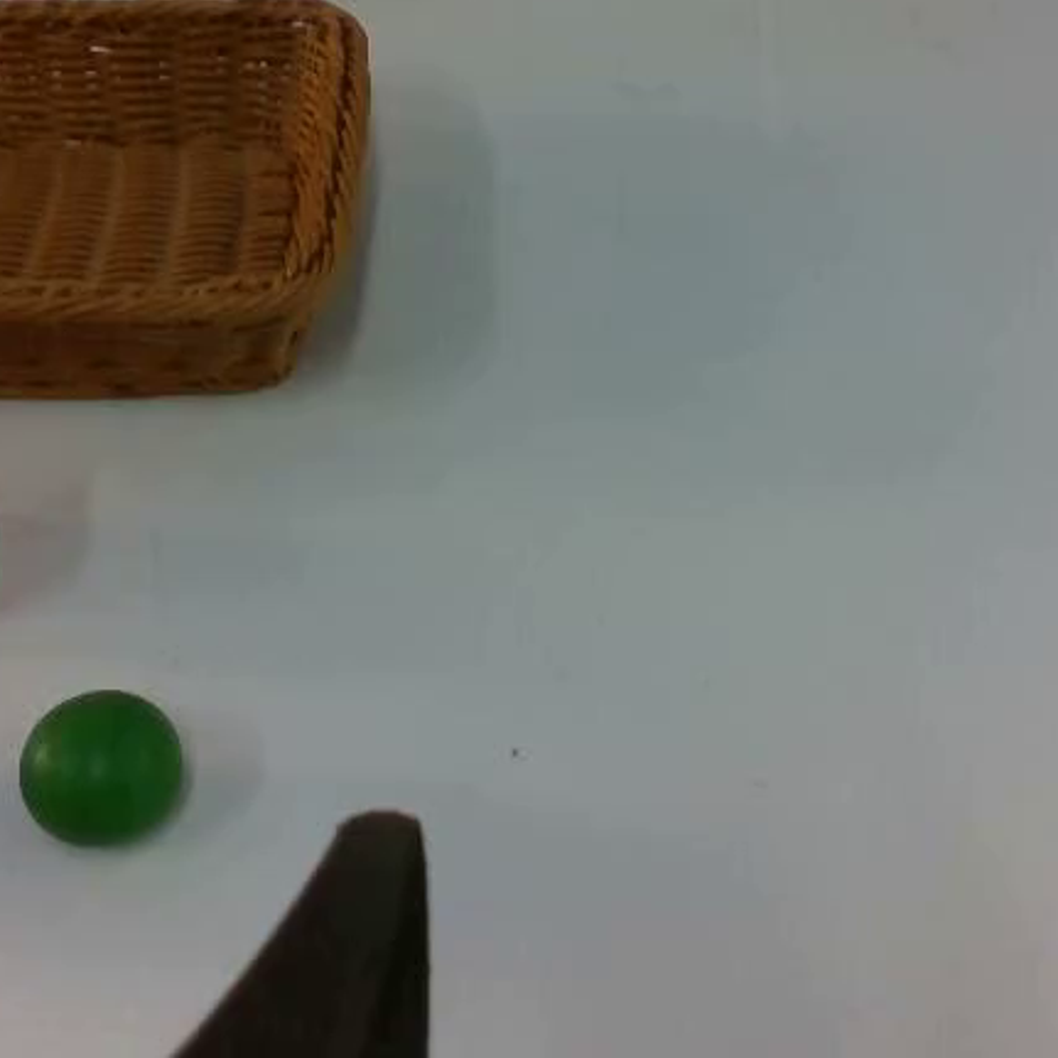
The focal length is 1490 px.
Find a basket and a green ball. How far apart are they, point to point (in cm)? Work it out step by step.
Basket: at (42, 197), depth ≈ 61.2 cm
Green ball: at (104, 757), depth ≈ 41.8 cm
Difference across the image ≈ 21.0 cm
Depth difference = 61.2 - 41.8 = 19.4 cm
Total distance = sqrt(difference across the image^2 + depth difference^2) = sqrt(21.0^2 + 19.4^2) = 28.6 cm
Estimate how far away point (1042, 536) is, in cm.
50.8
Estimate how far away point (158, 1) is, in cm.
60.6
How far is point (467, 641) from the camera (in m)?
0.484
